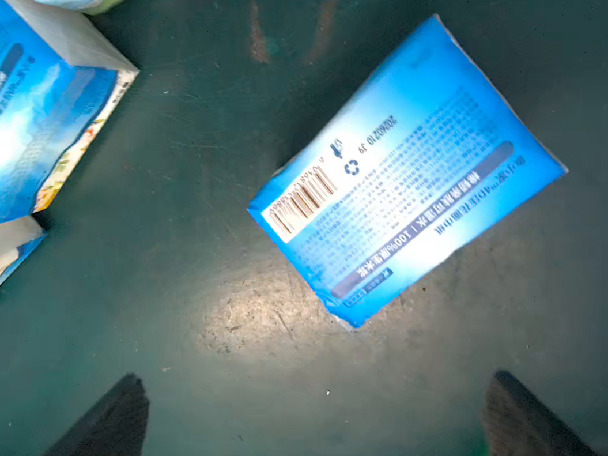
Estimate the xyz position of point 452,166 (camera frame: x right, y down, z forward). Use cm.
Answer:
(6.9, -2.8, 18.0)

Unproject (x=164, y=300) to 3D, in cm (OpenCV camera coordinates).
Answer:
(-11.3, 5.3, 31.9)

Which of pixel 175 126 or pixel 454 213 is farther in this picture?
pixel 175 126

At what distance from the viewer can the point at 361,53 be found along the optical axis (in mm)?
236

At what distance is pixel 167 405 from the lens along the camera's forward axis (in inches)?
13.76

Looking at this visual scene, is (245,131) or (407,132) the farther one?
(245,131)

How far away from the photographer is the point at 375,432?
0.32 meters

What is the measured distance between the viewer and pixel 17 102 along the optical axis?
21.5cm

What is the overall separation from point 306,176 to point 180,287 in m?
0.17

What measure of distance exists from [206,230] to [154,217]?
4.3 centimetres

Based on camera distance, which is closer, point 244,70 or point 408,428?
point 244,70

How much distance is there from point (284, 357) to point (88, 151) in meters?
0.21

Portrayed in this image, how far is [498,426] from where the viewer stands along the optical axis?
0.313 feet

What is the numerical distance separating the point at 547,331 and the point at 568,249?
2.16 inches

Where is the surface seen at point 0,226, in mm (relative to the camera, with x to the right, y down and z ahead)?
(-221, -2, 282)

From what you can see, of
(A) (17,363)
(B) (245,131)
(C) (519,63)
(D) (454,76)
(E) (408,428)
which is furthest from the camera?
(A) (17,363)

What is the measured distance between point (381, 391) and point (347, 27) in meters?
0.24

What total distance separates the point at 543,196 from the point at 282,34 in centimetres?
19.0

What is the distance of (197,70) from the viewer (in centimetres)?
25.9

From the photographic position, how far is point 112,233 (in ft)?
1.02

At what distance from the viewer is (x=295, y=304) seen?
29.6cm

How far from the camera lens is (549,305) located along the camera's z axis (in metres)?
0.26

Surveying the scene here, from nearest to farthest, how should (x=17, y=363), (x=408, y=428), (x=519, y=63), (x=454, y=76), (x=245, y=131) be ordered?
(x=454, y=76)
(x=519, y=63)
(x=245, y=131)
(x=408, y=428)
(x=17, y=363)
